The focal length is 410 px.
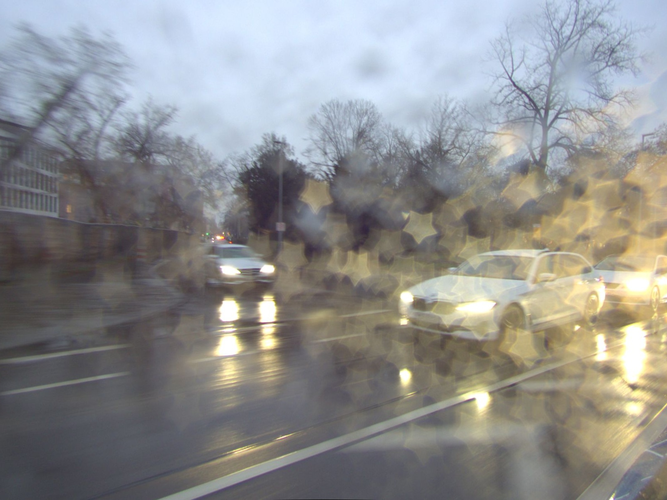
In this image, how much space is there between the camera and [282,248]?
31.9 metres

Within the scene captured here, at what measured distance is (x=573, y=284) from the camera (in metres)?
7.54

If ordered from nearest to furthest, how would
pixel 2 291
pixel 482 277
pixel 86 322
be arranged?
pixel 482 277 → pixel 86 322 → pixel 2 291

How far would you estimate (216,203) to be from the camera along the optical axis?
217ft

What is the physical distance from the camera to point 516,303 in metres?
6.51

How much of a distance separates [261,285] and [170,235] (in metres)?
28.4

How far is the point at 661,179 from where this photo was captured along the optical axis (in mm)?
32589

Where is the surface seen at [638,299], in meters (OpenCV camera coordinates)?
(7.55, 1.18, 10.39)

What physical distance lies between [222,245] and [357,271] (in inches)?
356

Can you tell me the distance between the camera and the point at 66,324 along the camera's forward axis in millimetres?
7517

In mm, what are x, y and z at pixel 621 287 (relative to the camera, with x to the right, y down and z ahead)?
(7206, 897, 10470)

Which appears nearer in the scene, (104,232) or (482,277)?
(482,277)

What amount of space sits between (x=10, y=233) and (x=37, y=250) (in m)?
1.66

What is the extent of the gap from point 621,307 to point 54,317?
510 inches

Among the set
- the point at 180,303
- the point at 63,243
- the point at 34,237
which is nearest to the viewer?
the point at 180,303

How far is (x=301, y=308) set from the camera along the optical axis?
9.81 metres

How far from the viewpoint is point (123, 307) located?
9.48m

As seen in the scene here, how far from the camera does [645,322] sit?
8.56m

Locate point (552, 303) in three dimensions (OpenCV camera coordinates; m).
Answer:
(3.66, 0.85, 7.01)

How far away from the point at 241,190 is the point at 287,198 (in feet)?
16.8

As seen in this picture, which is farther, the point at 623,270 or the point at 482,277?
the point at 623,270

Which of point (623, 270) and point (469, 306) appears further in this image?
point (623, 270)

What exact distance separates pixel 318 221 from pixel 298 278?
527cm
